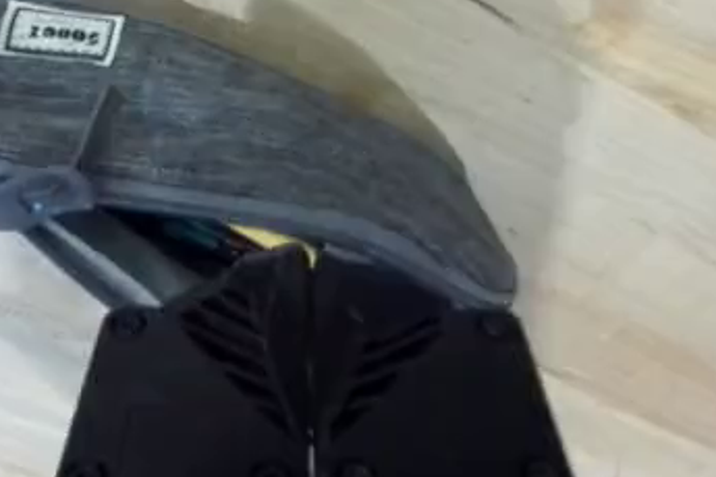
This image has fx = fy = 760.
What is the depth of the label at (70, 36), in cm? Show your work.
Actual size ≈ 3.6 cm
Edges: (3, 27), (116, 43)
Size in the image = √((116 - 3)² + (43 - 27)²) = 114 px
Distance from the camera = focal length × actual size / size in the image = 760 × 3.6 / 114 = 24.0 cm
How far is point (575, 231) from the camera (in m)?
0.326
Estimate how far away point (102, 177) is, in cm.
20.8
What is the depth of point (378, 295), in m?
0.158
